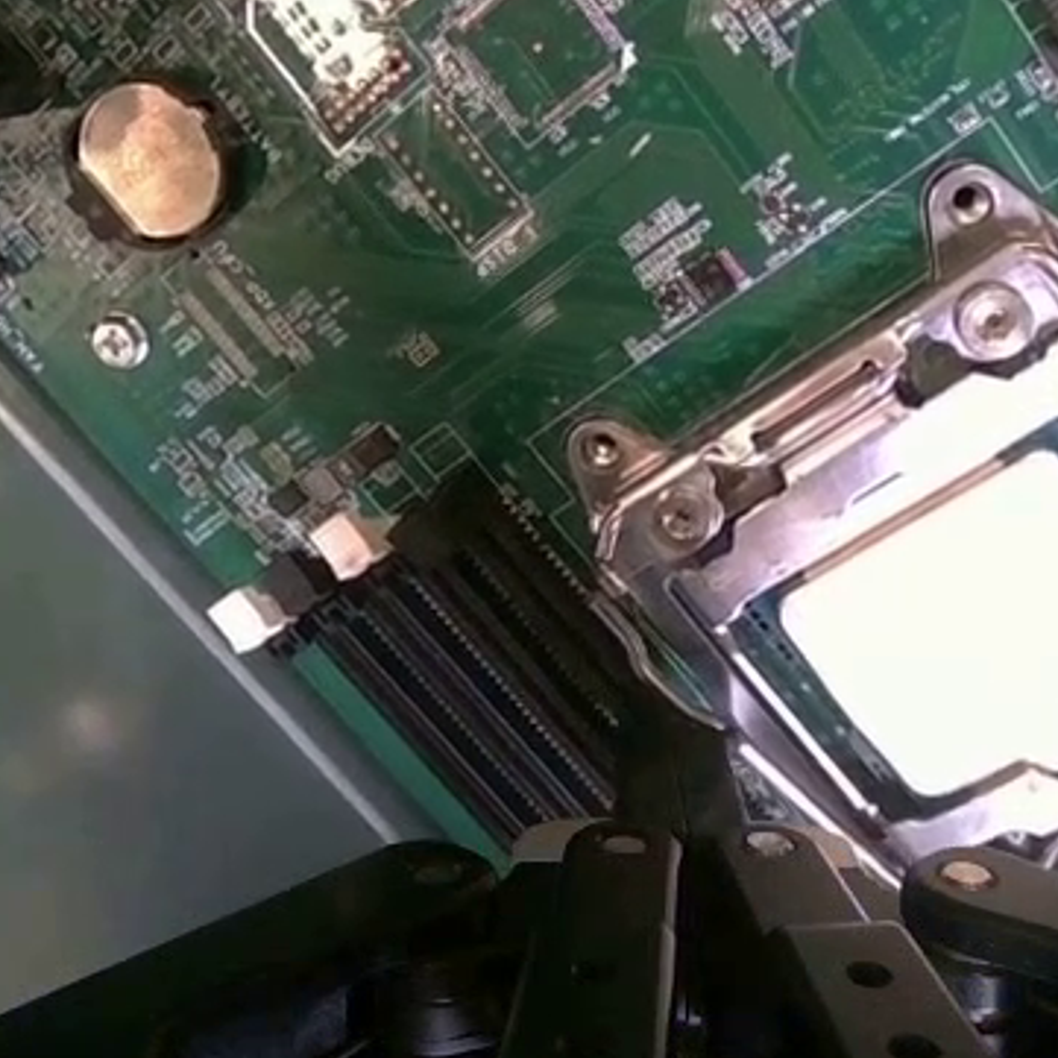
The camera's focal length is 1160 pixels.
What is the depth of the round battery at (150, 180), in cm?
15.0
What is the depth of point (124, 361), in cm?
16.3
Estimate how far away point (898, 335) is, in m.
0.139
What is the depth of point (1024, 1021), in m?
0.093
